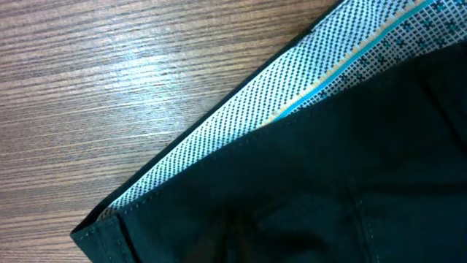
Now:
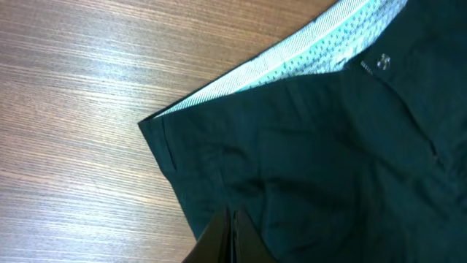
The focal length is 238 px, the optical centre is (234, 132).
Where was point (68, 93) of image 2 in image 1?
[16, 247]
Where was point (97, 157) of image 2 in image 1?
out of view
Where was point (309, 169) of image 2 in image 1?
out of view
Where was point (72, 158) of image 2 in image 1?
out of view
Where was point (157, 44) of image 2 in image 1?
[111, 130]
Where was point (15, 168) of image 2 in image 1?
out of view
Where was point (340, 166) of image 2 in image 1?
out of view
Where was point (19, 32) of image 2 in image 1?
out of view
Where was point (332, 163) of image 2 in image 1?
out of view
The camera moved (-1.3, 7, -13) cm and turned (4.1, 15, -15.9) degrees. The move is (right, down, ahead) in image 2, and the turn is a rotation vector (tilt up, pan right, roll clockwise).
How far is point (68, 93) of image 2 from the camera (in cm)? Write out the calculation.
Match in image 1: (16, 247)
Lens distortion: small
Corrected for the turn = (16, 247) rotated by (-4.1, -15, 15.9) degrees = (-196, 215)
Parallax in x = -196 - 68 = -264 px
Pixels from centre = -196 - 234 = -430 px
Depth = (focal length * move right - pixels from centre * move ahead) / parallax = (238 * (-1.3) - (-430) * (-13)) / (-264) = (-309.4 - 5590) / (-264) = -5899.4 / (-264) = 22.3 cm
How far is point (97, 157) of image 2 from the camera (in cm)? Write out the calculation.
Match in image 1: out of view, so can't triangulate
Estimated depth ~ 23.6 cm
